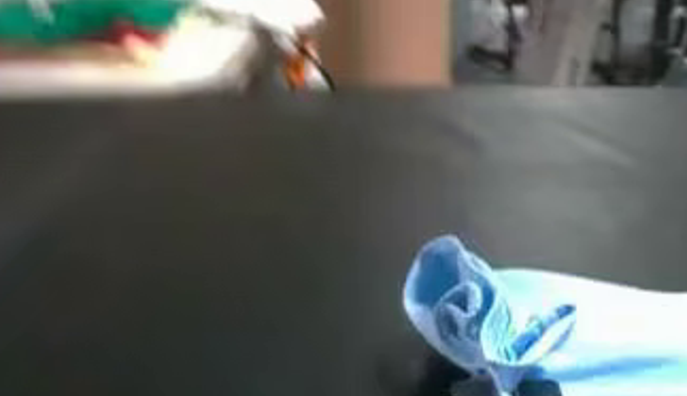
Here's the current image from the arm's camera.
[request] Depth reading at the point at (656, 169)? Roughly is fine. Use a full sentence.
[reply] Looking through the camera, the point at (656, 169) is about 43 cm away.
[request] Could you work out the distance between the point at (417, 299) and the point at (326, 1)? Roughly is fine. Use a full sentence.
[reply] Measured in 3D, the distance from the point at (417, 299) to the point at (326, 1) is 170 cm.
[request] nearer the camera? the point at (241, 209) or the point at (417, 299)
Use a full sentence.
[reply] In the depth comparison of the point at (241, 209) and the point at (417, 299), the closer one is the point at (417, 299).
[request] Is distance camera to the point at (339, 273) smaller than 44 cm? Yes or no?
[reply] Yes.
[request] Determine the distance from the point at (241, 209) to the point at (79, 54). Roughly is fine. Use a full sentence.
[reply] Between the point at (241, 209) and the point at (79, 54), the distance is 35 cm.
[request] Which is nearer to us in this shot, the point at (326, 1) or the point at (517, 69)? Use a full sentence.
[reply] Looking at the point at (326, 1) and the point at (517, 69), the camera sits closer to the point at (326, 1).
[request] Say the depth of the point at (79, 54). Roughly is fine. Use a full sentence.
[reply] Seen from the camera, the point at (79, 54) lies at a depth of 68 cm.
